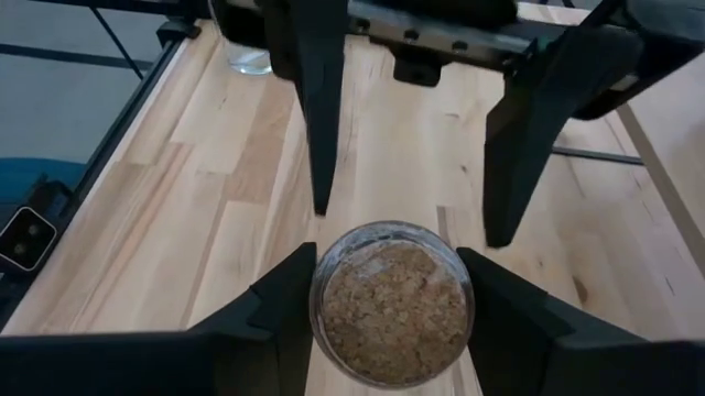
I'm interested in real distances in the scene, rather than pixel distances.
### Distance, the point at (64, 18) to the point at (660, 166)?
approx. 258 cm

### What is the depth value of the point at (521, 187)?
approx. 12 cm

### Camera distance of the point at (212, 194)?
approx. 38 cm

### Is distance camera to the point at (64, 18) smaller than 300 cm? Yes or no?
yes

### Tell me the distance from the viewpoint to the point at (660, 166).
approx. 25 cm

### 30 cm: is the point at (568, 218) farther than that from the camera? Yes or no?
yes

